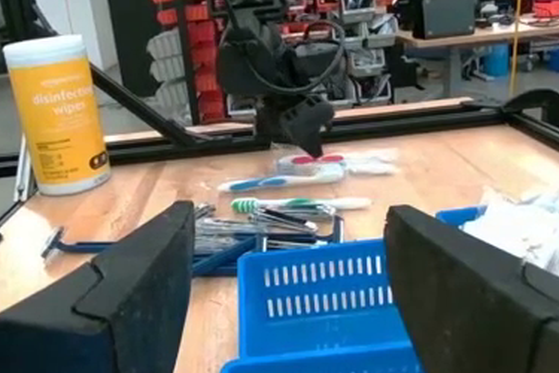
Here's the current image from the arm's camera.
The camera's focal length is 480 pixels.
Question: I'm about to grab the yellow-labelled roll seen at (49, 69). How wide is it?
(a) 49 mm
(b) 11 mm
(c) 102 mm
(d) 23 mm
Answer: c

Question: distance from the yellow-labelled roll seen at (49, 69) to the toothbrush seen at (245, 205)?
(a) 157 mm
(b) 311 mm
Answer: b

